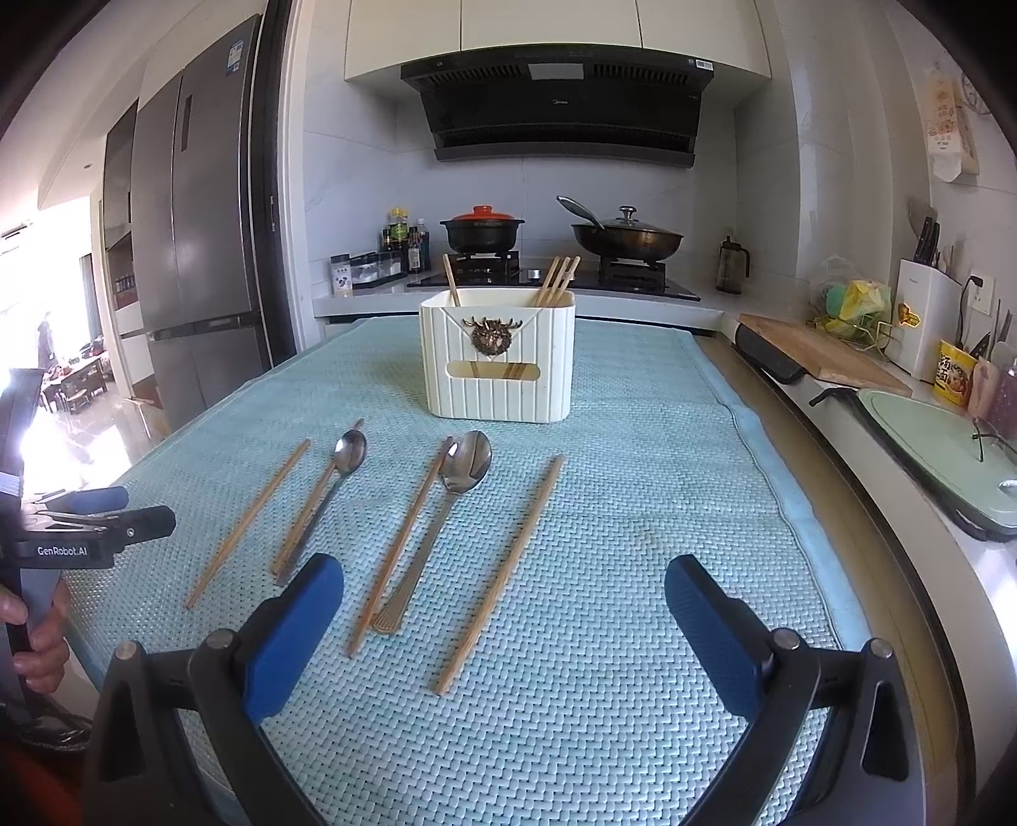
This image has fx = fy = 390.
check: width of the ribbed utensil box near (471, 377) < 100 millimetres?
No
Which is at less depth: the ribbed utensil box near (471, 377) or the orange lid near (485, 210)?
The nearer one is the ribbed utensil box.
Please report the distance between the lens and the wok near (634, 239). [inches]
About 33.6 inches from the camera.
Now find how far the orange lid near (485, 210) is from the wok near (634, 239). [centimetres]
Close to 43.6 centimetres.
